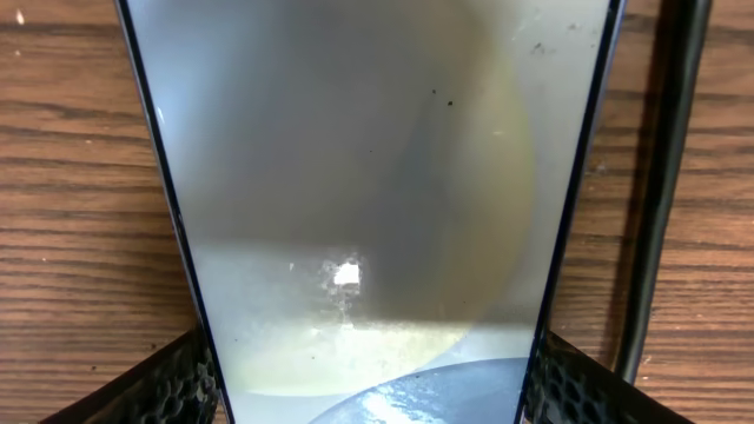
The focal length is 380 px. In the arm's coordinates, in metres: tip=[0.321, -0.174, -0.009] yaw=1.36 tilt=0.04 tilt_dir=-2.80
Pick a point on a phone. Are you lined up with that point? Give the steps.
Phone: pixel (372, 125)
Spot straight below the gripper: (374, 348)
Error right in the picture ≈ 0.000 m
Error up in the picture ≈ 0.056 m
Picture right, in the arm's axes = (cos(yaw), sin(yaw)) = (cos(1.36), sin(1.36)) = (0.209, 0.978)
Picture up, in the arm's axes = (-sin(yaw), cos(yaw)) = (-0.978, 0.209)
Move = error right × picture right + error up × picture up = 0.000 × (0.209, 0.978) + 0.056 × (-0.978, 0.209) = (-0.055, 0.012) m
Goal = tip + move = (0.321, -0.174) + (-0.055, 0.012) = (0.266, -0.162) m
Distance to move = √((-0.055)² + 0.012²) = 0.056 m
Lined up (within 0.02 m)? 0.056 ≥ 0.02, so no
